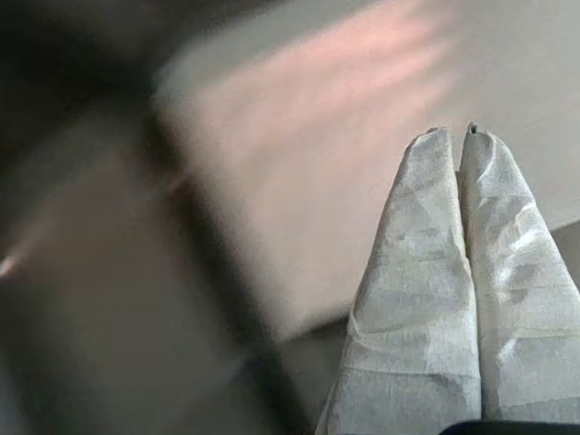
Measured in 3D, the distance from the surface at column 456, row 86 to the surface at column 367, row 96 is 7 cm.
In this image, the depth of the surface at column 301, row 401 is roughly 46 cm.
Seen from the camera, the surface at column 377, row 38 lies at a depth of 46 cm.
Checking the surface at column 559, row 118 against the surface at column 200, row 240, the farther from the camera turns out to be the surface at column 200, row 240.
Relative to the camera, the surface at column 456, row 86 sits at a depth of 43 cm.
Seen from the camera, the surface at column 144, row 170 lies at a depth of 51 cm.
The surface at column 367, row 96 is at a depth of 46 cm.
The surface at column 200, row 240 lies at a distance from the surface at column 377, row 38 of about 22 cm.
